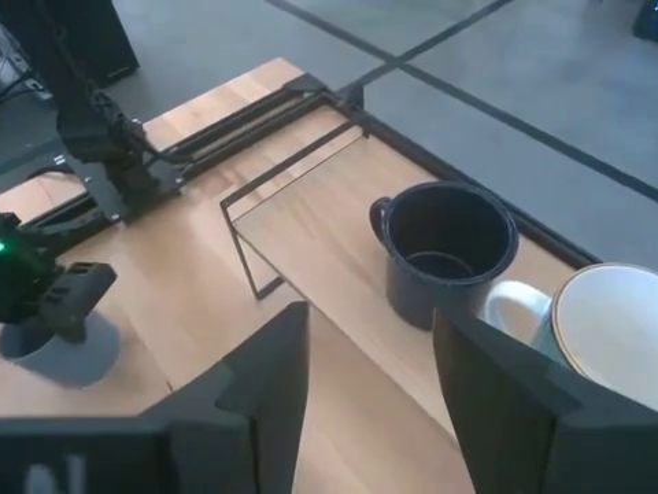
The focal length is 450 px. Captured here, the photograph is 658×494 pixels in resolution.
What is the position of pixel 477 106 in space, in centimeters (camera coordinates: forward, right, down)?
(212.9, 71.6, -67.5)

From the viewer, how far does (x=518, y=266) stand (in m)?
0.575

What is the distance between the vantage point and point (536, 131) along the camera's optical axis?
2002 mm

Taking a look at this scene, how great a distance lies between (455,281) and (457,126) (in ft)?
6.203

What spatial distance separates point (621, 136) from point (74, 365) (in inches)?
88.69

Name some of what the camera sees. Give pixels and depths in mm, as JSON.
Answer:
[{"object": "mug", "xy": [65, 349], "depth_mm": 444}]

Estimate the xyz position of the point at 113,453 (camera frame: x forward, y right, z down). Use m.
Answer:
(0.036, -0.017, 0.016)

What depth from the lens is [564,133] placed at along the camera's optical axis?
6.499ft

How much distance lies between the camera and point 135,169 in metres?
0.650

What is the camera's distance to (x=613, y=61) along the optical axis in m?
2.314

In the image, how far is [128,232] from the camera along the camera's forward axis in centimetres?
67.0

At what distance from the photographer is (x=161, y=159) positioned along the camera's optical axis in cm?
70.2

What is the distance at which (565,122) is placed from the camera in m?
2.027

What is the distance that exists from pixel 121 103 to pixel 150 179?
188.5 centimetres

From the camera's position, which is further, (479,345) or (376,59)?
(376,59)

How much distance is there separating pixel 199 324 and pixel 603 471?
0.559 meters

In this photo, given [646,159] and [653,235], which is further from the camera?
[646,159]

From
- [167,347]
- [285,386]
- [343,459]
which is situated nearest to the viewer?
[285,386]
